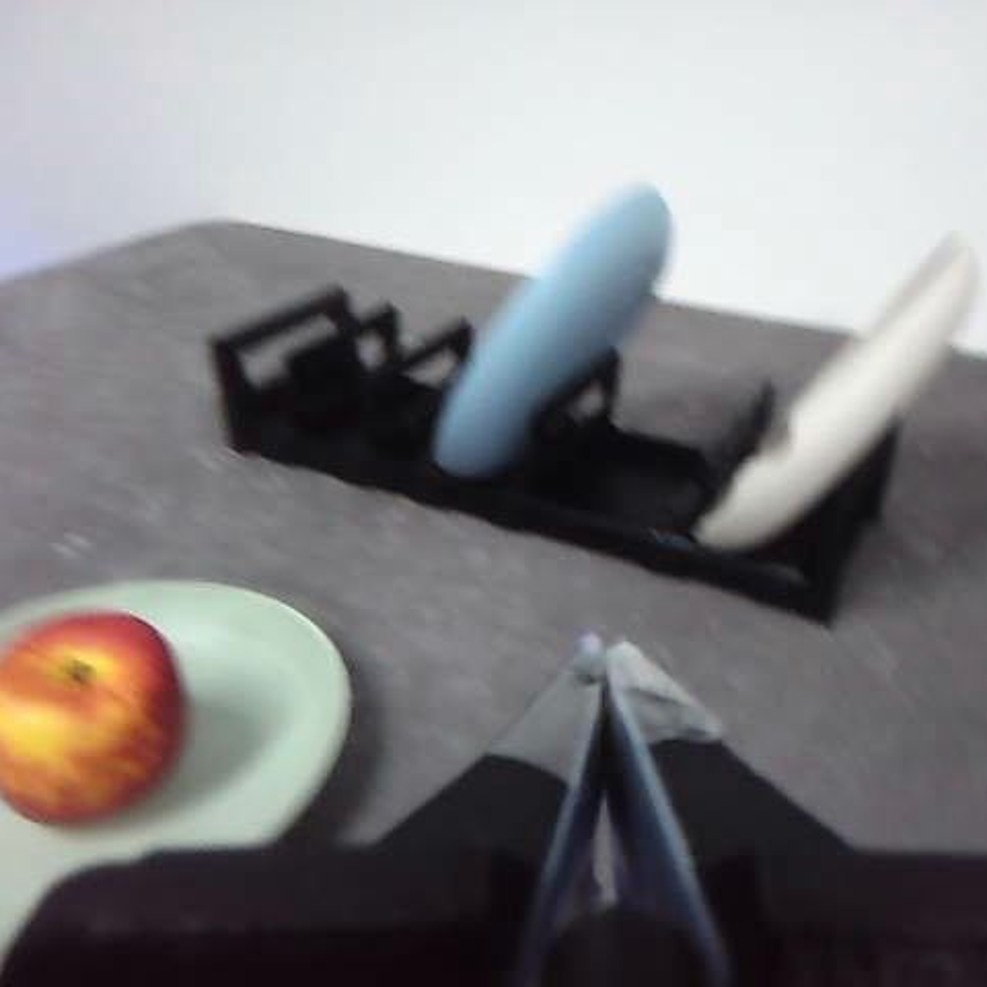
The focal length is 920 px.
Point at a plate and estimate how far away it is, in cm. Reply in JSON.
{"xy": [264, 677], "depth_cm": 42.4}
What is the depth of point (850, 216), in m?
0.756
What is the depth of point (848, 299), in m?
0.788
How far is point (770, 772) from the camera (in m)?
0.382
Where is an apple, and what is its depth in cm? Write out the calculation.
Location: (81, 700)
Endpoints: (79, 613), (79, 821)
Apparent span = 821 - 613 = 208 px
True span ≈ 7.6 cm
Distance from the camera = focal length × true span / apparent span = 920 × 7.6 / 208 = 33.6 cm
